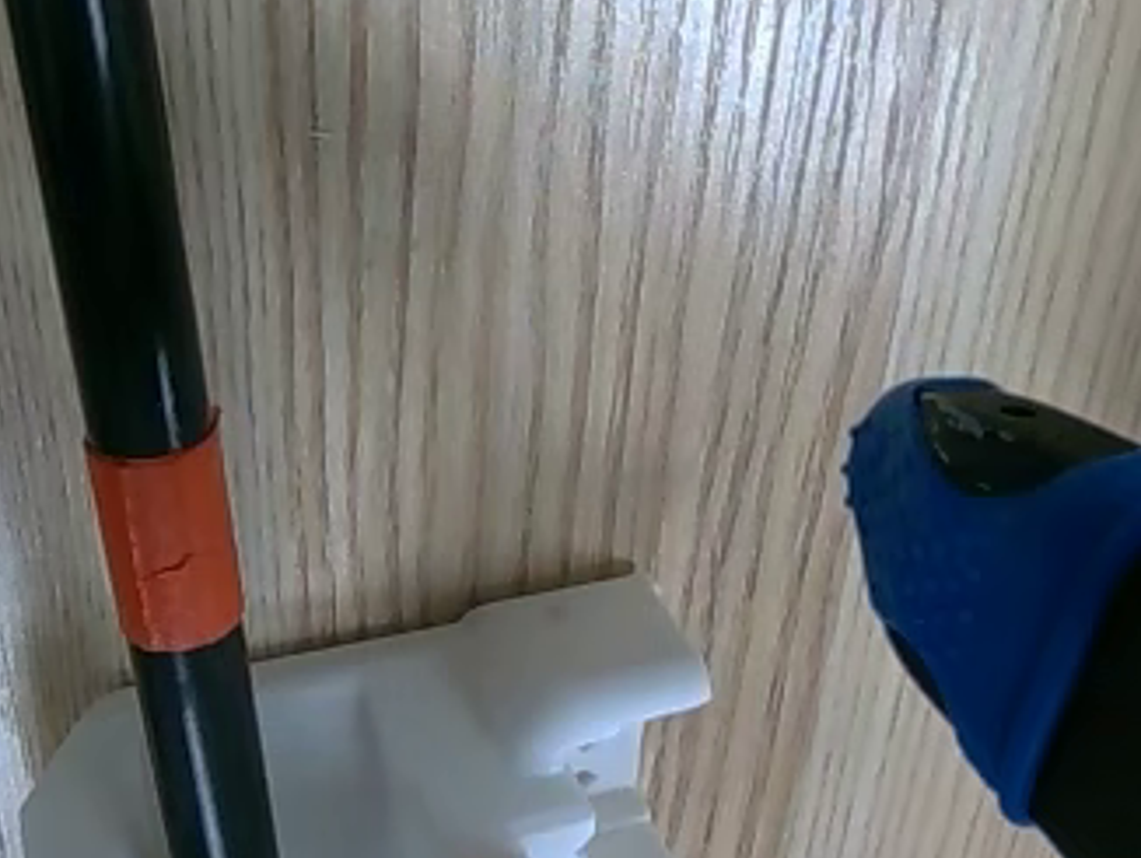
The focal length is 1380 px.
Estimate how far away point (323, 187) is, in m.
0.147
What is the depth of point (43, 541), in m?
0.158
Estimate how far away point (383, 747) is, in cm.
16.8
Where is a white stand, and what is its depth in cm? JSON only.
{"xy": [390, 772], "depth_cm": 16.6}
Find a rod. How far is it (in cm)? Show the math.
Position in the image: (89, 176)
Edge pixels: (76, 368), (200, 345)
Apparent size = sqrt((200 - 76)**2 + (368 - 345)**2) = 126 px
Real size ~ 1.1 cm
Distance from the camera = focal length * real size / apparent size = 1380 * 1.1 / 126 = 12.0 cm
